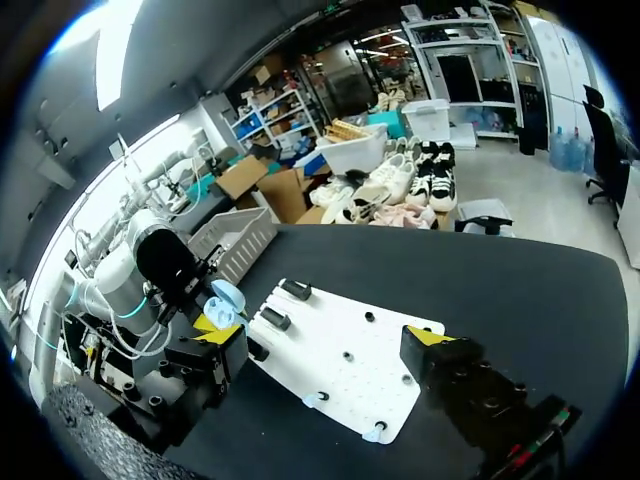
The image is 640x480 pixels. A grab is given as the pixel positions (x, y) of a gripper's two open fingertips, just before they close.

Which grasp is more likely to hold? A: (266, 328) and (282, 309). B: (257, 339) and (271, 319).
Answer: A

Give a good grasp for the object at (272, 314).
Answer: [[272, 332], [287, 312]]

